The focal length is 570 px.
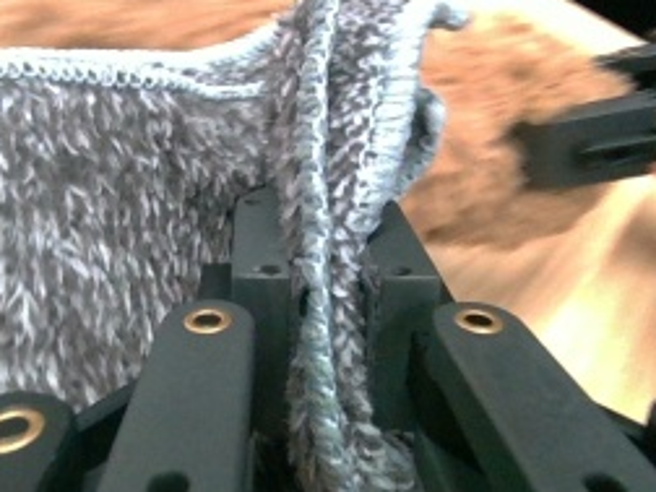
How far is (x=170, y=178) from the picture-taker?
0.137 meters

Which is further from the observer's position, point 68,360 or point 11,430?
point 68,360

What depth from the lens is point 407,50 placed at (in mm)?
106

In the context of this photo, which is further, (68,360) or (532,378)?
(68,360)

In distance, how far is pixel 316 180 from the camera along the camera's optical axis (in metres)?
0.094

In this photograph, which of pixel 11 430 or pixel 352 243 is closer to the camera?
pixel 11 430

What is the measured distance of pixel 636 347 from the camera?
0.242m

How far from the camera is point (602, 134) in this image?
17.0 cm

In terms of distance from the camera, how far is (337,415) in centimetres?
8.0

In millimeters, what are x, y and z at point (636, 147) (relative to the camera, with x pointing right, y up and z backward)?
(88, 28, -170)

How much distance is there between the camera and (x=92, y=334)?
5.05 inches

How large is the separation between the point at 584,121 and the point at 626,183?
0.151 metres

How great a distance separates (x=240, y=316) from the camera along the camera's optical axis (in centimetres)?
7.4

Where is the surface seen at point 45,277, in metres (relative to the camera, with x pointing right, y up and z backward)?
(-0.067, -0.007, -0.128)

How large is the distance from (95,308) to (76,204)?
2.7 cm

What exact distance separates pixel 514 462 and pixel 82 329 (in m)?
0.105

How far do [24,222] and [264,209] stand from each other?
68 millimetres

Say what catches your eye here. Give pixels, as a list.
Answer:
- bear [493, 167]
